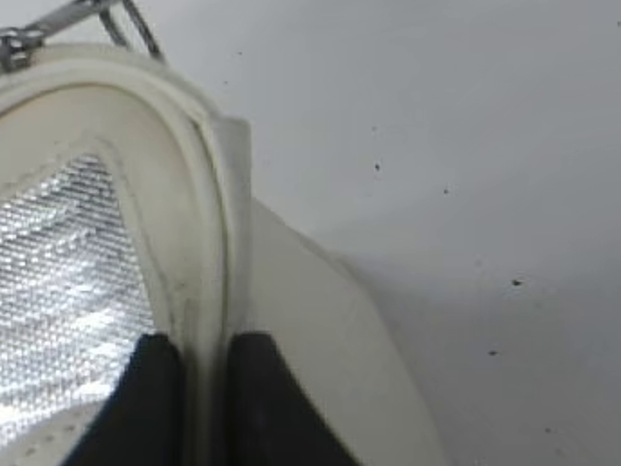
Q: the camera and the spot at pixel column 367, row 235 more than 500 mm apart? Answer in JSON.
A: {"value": false}
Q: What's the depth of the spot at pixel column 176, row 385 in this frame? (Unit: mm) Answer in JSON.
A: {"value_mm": 101}
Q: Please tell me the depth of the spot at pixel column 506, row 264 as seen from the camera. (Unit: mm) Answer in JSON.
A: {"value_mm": 255}
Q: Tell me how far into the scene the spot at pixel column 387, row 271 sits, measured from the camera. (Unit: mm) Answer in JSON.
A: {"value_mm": 264}
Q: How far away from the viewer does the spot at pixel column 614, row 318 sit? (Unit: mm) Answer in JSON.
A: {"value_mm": 243}
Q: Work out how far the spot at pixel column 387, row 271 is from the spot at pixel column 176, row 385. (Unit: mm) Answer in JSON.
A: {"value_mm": 168}
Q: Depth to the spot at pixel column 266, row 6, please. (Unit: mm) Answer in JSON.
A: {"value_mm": 304}
